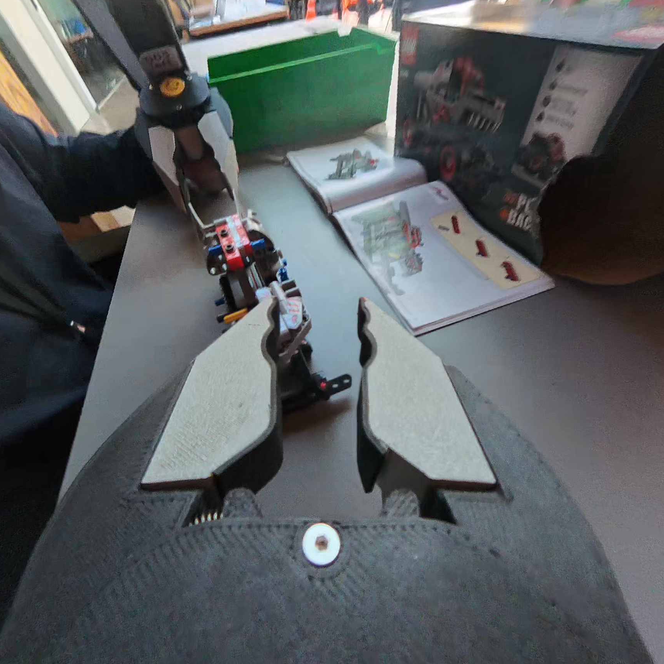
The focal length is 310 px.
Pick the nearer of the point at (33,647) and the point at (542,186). the point at (33,647)
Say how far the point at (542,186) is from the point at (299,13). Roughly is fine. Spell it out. six hundred seventy-three centimetres
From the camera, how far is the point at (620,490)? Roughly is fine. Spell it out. seventeen centimetres
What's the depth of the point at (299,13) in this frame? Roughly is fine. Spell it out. four hundred eighty-two centimetres
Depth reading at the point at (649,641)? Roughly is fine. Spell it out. thirteen centimetres
